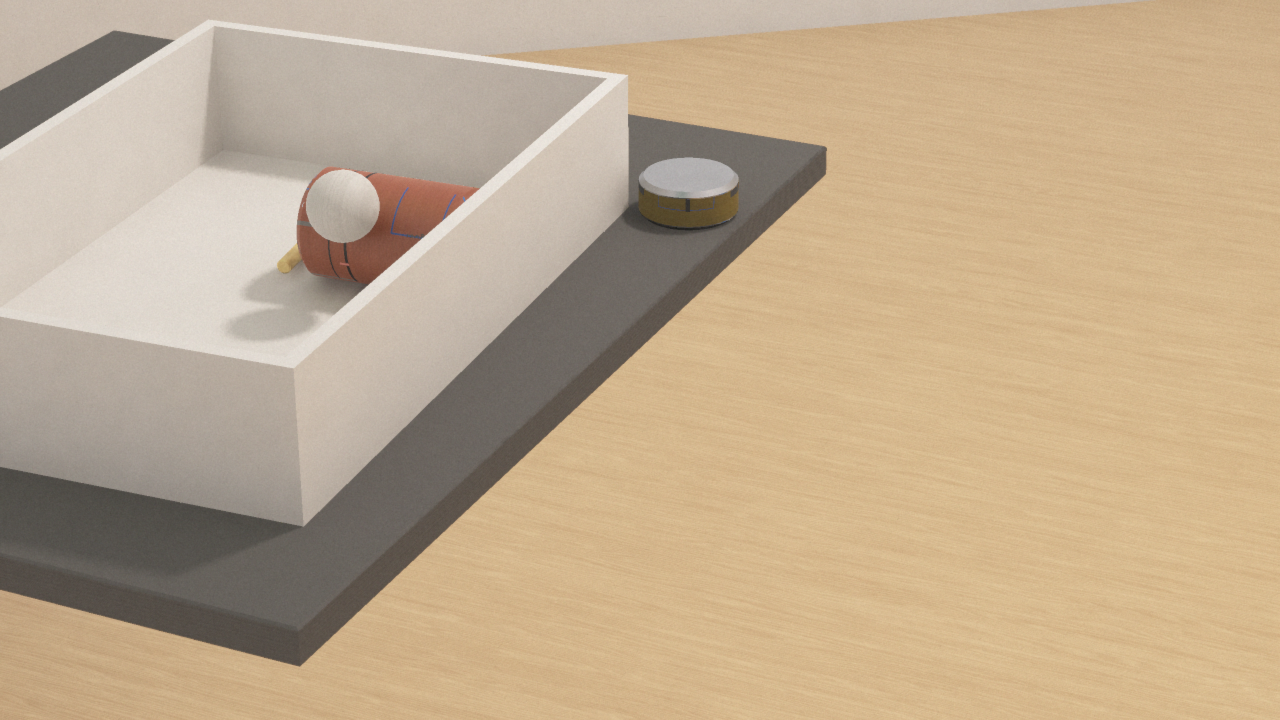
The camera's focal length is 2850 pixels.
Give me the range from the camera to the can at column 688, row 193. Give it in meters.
2.38
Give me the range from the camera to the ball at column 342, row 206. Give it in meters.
2.18
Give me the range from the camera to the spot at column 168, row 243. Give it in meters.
2.37
